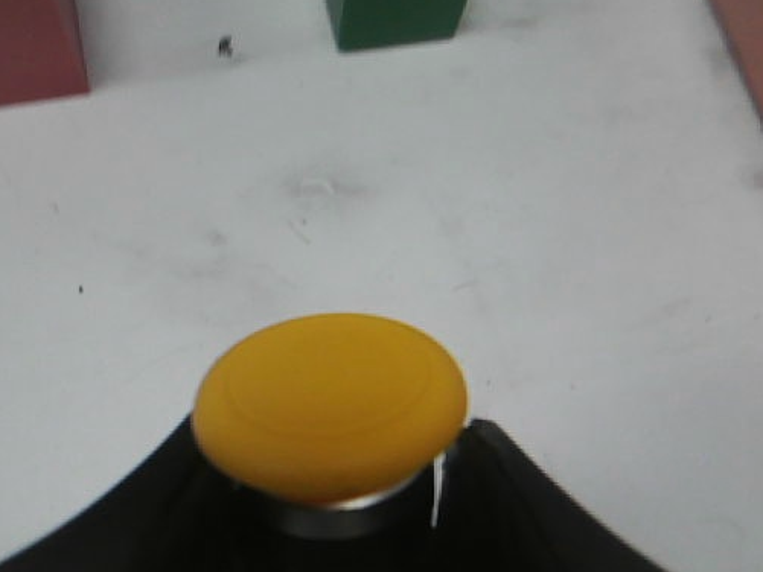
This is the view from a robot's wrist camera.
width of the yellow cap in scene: 3.9 cm
